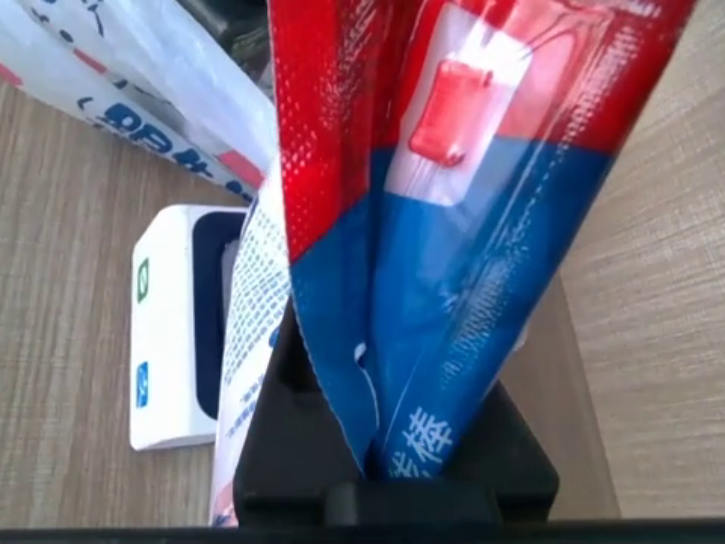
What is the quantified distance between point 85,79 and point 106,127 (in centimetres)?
3.5

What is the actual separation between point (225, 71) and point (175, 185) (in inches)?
3.98

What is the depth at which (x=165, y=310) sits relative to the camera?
0.650 ft

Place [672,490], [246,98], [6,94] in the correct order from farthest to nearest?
[672,490] > [6,94] > [246,98]

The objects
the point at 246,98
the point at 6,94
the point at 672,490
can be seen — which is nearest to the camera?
the point at 246,98

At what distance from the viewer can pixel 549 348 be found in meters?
0.363

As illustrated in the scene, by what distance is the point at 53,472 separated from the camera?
0.580ft

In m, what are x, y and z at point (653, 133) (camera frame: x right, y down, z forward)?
(0.189, -0.090, 0.338)

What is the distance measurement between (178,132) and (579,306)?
28.5 centimetres

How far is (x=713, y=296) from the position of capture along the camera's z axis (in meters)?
0.295

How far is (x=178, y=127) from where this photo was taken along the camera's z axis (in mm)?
220

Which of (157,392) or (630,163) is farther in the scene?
(630,163)

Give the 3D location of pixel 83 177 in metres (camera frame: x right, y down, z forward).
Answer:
(-0.133, -0.045, 0.223)

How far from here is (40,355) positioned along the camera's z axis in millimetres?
188

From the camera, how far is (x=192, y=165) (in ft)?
0.835

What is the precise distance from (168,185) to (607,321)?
11.30 inches

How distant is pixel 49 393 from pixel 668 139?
1.226 ft

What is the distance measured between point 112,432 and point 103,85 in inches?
5.88

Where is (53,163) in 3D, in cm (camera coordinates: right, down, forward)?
(-14.5, -5.1, 21.7)

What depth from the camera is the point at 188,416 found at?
0.186 meters

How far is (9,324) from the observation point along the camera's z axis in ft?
0.608

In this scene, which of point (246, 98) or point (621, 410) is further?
point (621, 410)

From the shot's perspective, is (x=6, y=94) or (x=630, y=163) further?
(x=630, y=163)
